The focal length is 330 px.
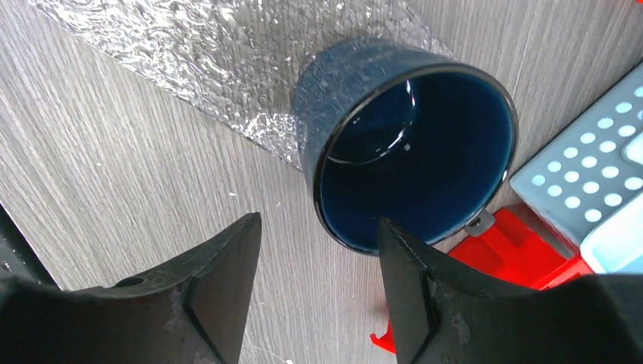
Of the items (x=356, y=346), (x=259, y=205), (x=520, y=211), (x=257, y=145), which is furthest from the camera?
(x=356, y=346)

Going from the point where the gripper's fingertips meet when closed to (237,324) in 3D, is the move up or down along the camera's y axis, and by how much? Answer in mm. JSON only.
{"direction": "down", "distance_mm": 31}

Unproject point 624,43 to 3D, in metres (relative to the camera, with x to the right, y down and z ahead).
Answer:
(0.214, -0.099, 0.232)

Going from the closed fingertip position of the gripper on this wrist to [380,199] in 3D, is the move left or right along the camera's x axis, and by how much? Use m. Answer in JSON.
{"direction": "right", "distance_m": 0.035}

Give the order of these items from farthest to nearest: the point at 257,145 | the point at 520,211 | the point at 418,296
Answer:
1. the point at 520,211
2. the point at 257,145
3. the point at 418,296

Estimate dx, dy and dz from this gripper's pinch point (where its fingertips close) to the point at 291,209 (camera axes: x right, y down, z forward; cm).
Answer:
(-2.0, 0.2, 8.9)

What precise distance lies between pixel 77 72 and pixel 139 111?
0.105 ft

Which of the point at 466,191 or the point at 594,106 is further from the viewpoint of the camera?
the point at 594,106

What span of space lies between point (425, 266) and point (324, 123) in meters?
0.065

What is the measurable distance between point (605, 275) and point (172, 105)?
0.633 ft

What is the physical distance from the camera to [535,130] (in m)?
0.255

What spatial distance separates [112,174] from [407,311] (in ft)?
0.606

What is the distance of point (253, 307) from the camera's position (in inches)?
11.20

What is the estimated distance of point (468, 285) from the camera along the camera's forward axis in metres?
0.068

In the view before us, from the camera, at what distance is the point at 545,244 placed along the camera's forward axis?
25.0cm

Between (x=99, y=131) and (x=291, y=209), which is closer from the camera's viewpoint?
(x=99, y=131)

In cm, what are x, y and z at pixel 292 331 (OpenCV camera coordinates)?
(-3.0, 14.4, 31.7)

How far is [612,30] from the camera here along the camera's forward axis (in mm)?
224

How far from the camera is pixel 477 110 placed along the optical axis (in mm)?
144

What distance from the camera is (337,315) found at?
31.9 centimetres

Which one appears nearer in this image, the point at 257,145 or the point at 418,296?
the point at 418,296

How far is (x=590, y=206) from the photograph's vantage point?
214 mm

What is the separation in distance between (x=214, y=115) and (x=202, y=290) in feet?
0.438

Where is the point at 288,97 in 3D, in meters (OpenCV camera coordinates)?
(-0.021, -0.051, 0.194)

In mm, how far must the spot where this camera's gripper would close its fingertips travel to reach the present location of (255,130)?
80

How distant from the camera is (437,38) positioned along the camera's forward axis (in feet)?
0.646

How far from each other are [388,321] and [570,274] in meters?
0.178
